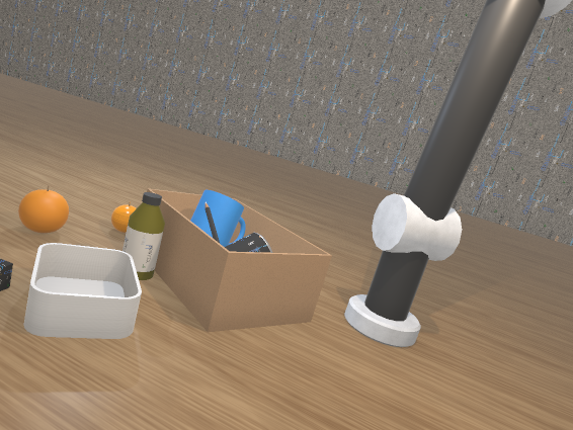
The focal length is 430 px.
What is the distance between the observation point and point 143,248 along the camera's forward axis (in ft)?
2.199

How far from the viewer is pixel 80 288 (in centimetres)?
59.5

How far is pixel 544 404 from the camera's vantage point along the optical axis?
69.6cm

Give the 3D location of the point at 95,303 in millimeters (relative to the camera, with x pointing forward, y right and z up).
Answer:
(488, -223, -103)

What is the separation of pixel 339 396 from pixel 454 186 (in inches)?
14.18

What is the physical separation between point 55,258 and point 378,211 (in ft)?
1.716

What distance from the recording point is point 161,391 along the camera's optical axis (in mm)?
451

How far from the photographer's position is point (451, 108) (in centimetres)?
66.9

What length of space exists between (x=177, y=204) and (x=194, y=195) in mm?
40

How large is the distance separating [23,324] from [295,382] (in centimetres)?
33.4

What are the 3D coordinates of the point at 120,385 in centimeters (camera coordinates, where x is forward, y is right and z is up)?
(43.9, -17.3, -17.9)

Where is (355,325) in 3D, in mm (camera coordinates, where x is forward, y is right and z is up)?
(747, 115, -186)

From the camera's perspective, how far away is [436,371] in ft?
2.269

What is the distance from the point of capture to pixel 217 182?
1.728 metres

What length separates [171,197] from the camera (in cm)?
81.9

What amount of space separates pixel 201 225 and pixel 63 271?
23.9 centimetres

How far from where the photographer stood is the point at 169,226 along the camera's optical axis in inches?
27.82
